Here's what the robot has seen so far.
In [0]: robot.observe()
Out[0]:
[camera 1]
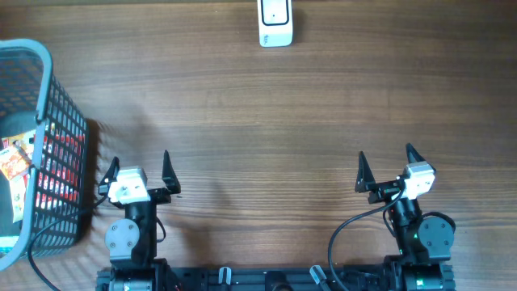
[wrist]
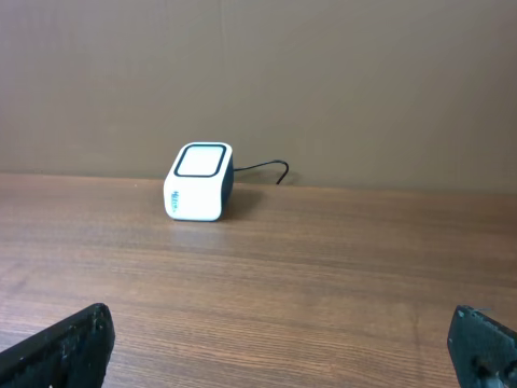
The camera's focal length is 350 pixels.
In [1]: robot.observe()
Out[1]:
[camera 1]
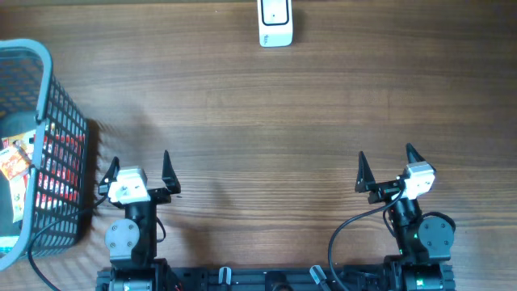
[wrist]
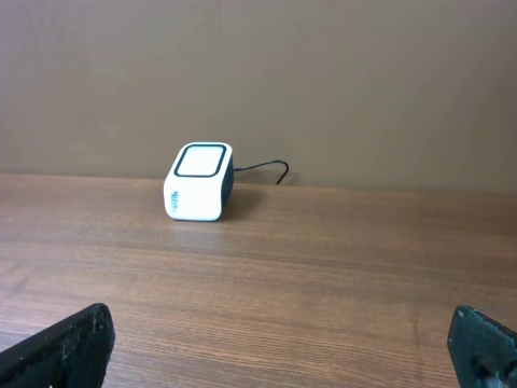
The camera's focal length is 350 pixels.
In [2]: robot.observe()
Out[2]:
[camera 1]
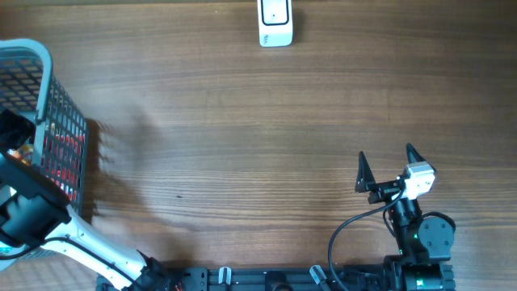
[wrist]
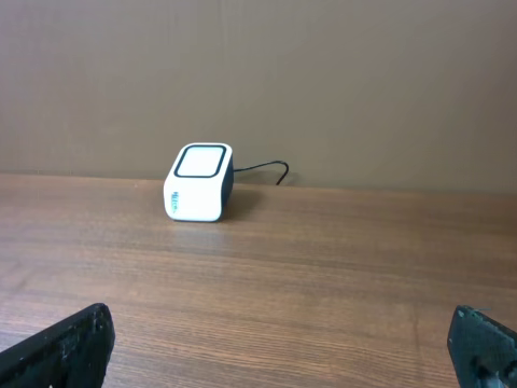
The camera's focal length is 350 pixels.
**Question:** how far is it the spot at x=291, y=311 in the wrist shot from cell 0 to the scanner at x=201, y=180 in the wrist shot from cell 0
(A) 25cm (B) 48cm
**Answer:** (A) 25cm

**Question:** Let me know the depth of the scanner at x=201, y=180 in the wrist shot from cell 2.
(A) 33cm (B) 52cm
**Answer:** (B) 52cm

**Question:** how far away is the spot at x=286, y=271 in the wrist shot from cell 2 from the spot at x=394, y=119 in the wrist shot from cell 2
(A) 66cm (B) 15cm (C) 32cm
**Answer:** (C) 32cm

